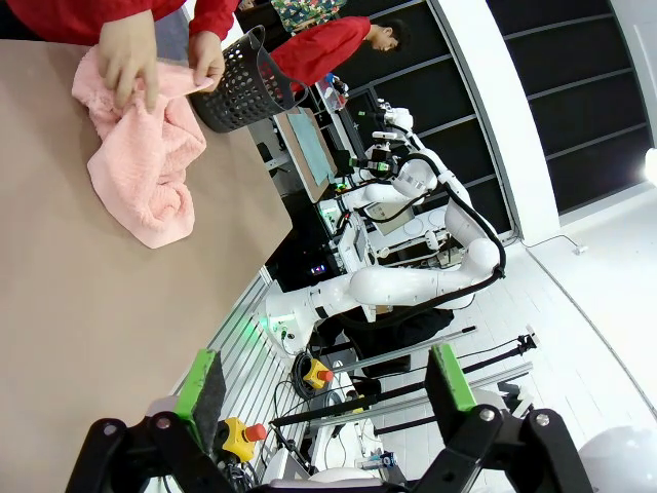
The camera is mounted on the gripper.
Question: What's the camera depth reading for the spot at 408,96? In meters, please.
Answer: 4.40 m

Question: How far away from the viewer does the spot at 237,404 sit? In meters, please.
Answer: 0.86 m

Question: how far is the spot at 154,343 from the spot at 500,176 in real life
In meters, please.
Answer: 4.94 m

